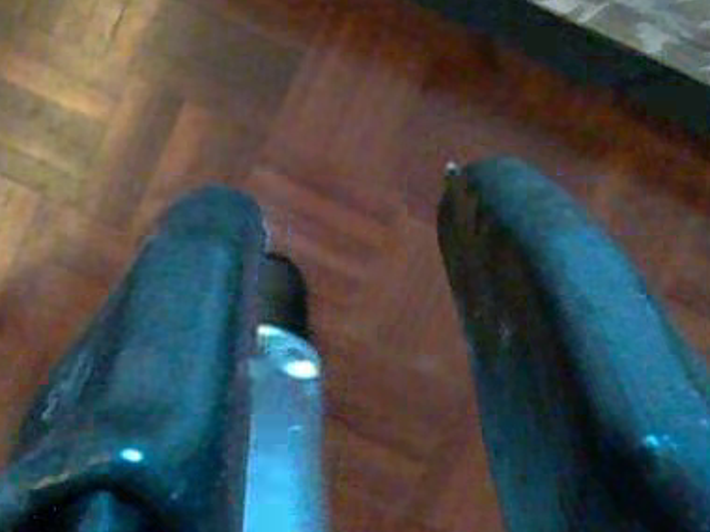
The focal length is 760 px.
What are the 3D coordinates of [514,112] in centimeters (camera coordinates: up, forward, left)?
(13.3, 65.4, -13.8)

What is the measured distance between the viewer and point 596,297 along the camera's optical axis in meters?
0.065

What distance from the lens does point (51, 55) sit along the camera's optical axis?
2.075ft

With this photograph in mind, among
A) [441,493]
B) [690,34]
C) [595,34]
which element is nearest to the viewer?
[690,34]

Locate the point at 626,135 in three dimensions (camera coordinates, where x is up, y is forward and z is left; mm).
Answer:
(115, 663, -239)

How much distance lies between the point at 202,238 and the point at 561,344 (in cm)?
3.6

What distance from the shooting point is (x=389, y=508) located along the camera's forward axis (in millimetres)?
697

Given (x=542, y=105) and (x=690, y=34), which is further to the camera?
(x=542, y=105)

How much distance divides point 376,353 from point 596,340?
2.032 ft

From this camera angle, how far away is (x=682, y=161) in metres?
0.670

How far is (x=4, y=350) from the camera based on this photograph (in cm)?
65.6

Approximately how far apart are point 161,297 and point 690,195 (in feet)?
2.270

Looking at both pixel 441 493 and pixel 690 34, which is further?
pixel 441 493

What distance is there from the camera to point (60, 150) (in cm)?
64.2

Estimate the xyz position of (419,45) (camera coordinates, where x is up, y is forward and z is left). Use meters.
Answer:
(0.189, 0.642, -0.054)

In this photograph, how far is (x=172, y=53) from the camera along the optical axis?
63.7 cm

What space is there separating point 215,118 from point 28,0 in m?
0.183

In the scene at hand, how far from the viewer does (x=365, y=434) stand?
0.686m

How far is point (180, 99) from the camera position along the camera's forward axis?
2.104 ft

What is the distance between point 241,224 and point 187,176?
589 mm

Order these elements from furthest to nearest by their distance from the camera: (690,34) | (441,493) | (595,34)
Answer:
1. (441,493)
2. (595,34)
3. (690,34)

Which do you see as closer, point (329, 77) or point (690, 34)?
point (690, 34)

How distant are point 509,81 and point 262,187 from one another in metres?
0.233
